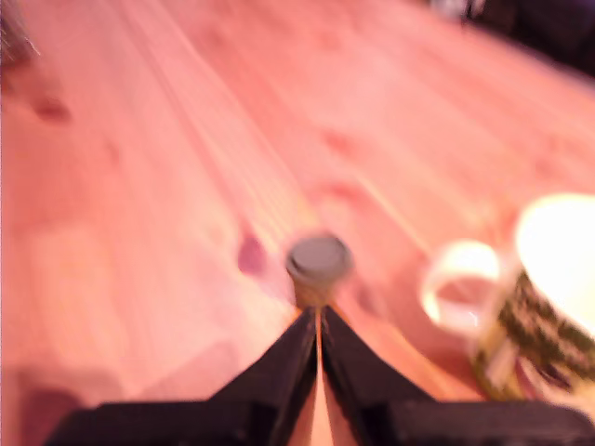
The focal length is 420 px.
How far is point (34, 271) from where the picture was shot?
0.759 ft

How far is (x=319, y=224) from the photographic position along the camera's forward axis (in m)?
0.273

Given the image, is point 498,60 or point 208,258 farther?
point 498,60

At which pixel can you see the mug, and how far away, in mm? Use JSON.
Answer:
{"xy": [548, 297], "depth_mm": 151}

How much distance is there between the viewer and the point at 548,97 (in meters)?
0.416

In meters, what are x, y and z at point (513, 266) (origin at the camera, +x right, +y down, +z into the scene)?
(0.084, 0.016, 0.166)

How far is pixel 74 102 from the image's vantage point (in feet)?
1.139

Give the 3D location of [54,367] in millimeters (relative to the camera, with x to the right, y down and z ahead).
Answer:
(-114, 66, 196)

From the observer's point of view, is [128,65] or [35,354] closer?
[35,354]

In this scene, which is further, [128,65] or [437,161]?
[128,65]

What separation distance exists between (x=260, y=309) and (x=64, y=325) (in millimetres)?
98

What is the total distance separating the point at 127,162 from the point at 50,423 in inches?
7.05

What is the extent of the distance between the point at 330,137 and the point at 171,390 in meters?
0.227

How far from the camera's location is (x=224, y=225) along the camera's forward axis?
10.48 inches

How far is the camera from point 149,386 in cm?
19.3

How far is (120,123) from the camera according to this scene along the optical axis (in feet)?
1.091

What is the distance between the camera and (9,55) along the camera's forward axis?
39.5cm

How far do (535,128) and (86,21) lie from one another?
0.467 meters
